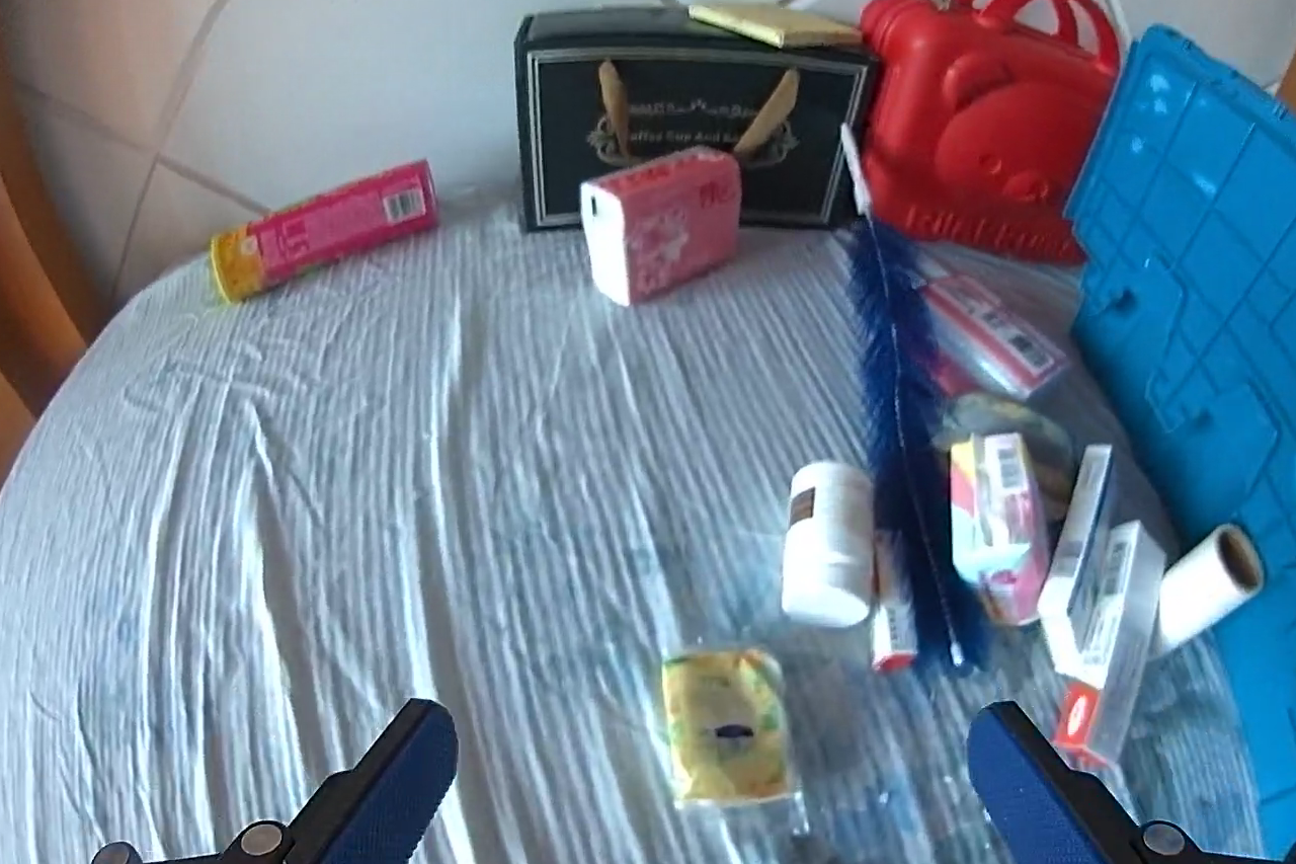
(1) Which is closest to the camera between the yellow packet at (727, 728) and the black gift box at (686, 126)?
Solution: yellow packet
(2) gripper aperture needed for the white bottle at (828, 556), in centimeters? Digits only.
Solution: 5
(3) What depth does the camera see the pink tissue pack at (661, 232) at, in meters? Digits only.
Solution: 0.40
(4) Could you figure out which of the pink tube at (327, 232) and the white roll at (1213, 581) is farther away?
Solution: pink tube
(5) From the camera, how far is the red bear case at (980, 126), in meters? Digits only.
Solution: 0.40
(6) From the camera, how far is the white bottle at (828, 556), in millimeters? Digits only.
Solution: 298
